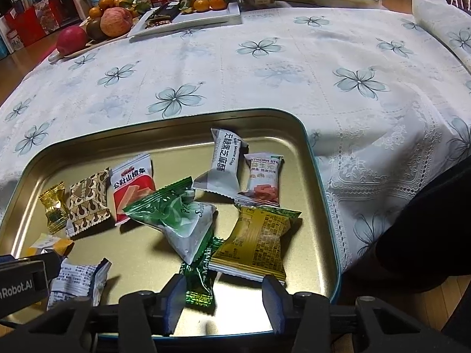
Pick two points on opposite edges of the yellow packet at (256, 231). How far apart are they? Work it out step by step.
Physical span ≈ 5.4 cm
Edge pixels: (245, 278), (262, 206)
Span in the image = sqrt((262 - 245)^2 + (278 - 206)^2) = 74 px
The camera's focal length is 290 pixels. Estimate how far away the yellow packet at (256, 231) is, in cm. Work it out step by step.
Depth = focal length * physical span / span in the image = 290 * 5.4 / 74 = 21.2 cm
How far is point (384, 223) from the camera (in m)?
0.29
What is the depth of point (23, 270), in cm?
10.7
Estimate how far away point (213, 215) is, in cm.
24.4
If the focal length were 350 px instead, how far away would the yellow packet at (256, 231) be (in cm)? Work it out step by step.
Depth = focal length * physical span / span in the image = 350 * 5.4 / 74 = 25.5 cm
